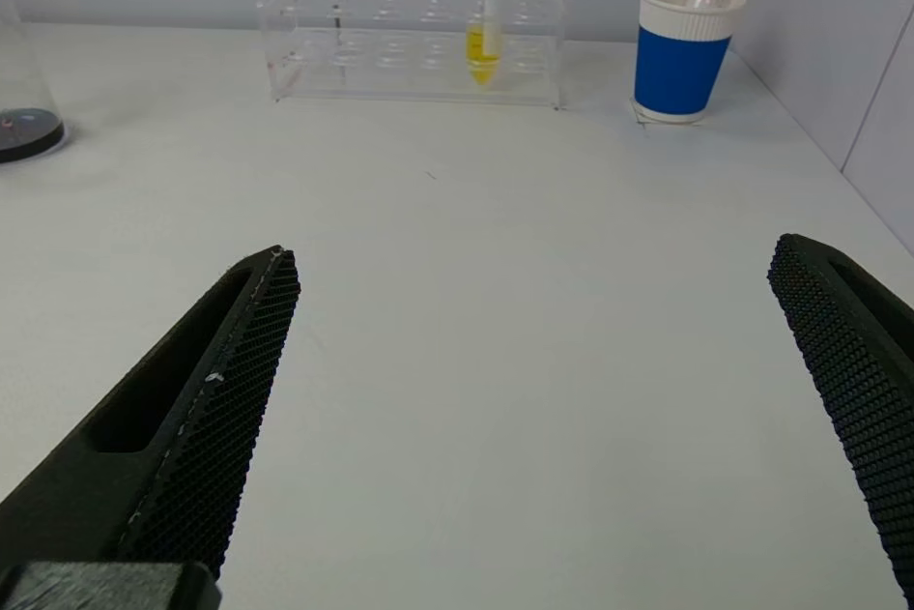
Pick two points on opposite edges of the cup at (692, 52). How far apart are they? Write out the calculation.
Actual size ≈ 6.3 cm
Edge pixels: (638, 49), (723, 54)
Size in the image = √((723 − 638)² + (54 − 49)²) = 85 px
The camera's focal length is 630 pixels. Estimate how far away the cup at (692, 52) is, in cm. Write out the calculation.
Distance = focal length × actual size / size in the image = 630 × 6.3 / 85 = 46.7 cm
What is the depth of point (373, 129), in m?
0.48
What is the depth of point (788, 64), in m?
0.54
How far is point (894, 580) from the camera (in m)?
0.22
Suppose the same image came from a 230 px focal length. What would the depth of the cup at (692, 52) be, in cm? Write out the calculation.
Distance = focal length × actual size / size in the image = 230 × 6.3 / 85 = 17.0 cm
